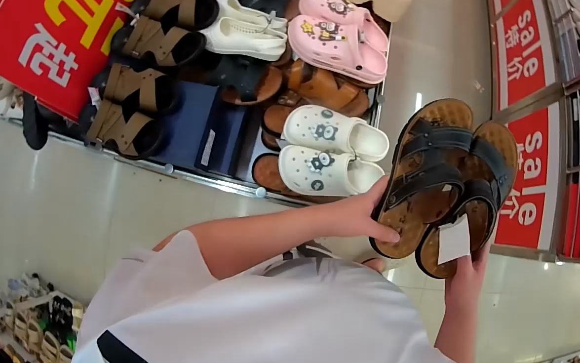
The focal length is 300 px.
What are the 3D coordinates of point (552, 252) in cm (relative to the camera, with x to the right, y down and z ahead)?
(101.5, 31.3, 83.3)

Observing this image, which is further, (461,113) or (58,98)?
(58,98)

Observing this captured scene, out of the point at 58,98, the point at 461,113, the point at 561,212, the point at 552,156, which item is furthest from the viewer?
the point at 552,156

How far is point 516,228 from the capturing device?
110.7cm

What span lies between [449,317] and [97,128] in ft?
2.456

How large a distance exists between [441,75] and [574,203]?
3.825 ft

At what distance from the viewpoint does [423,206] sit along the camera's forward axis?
430 millimetres

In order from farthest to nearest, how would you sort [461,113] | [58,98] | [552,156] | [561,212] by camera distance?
[552,156] → [561,212] → [58,98] → [461,113]

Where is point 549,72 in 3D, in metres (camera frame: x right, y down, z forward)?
(1.250, -0.513, 0.989)

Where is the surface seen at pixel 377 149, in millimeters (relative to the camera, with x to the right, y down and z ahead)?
(200, -71, 670)

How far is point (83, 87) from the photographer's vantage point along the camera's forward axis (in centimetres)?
57.5

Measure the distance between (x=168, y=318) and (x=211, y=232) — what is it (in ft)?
0.796

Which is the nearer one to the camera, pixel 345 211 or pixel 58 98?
pixel 345 211

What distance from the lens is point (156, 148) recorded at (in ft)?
1.942

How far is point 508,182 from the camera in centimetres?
38.4

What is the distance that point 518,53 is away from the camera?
4.076 ft

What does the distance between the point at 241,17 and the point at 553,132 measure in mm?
1336

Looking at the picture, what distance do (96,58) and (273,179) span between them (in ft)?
1.785

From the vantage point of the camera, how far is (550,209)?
90.7 centimetres

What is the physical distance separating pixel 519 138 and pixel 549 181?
0.345 m

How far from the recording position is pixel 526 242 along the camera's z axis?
99.5 centimetres

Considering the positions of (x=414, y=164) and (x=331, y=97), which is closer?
(x=414, y=164)

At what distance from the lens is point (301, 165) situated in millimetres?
639
